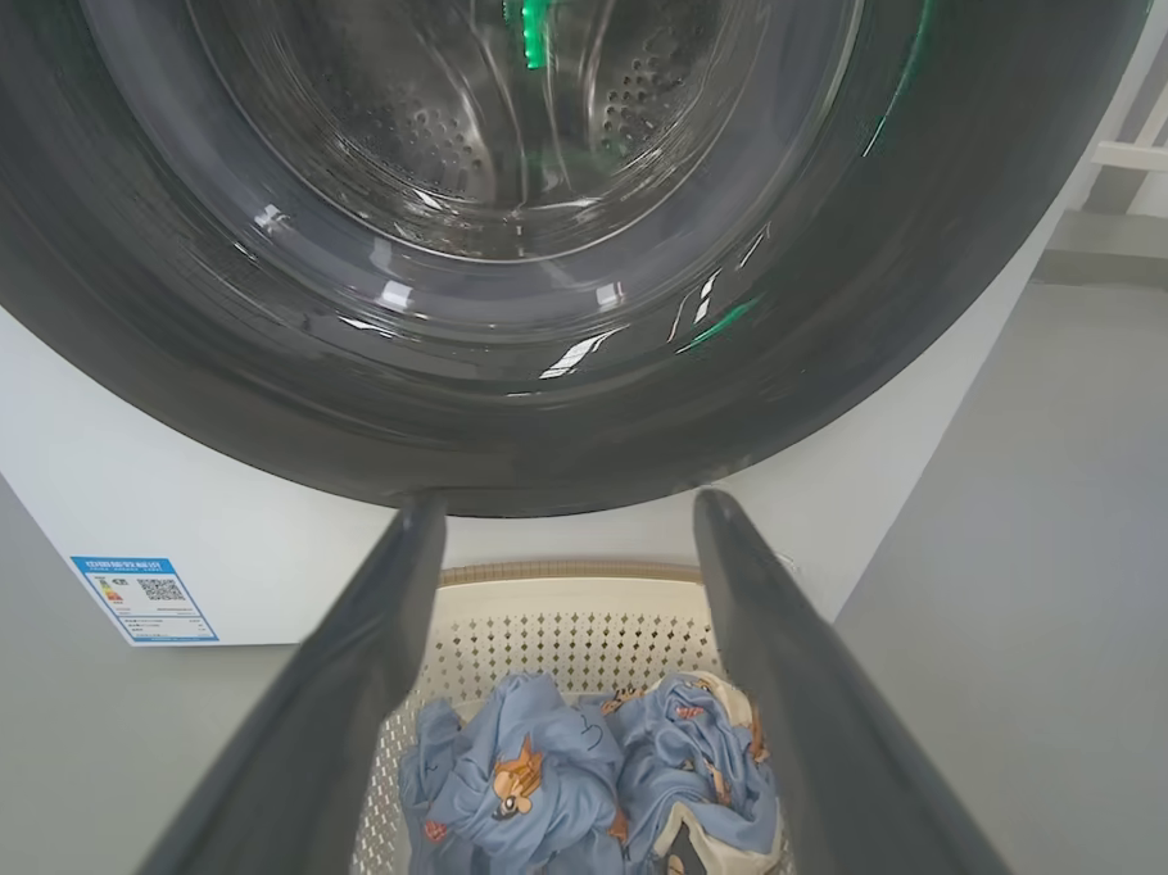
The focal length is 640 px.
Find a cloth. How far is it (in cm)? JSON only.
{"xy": [521, 812], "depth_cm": 34.1}
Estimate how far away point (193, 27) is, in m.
0.255
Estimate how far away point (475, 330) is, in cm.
33.0
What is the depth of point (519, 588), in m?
0.435
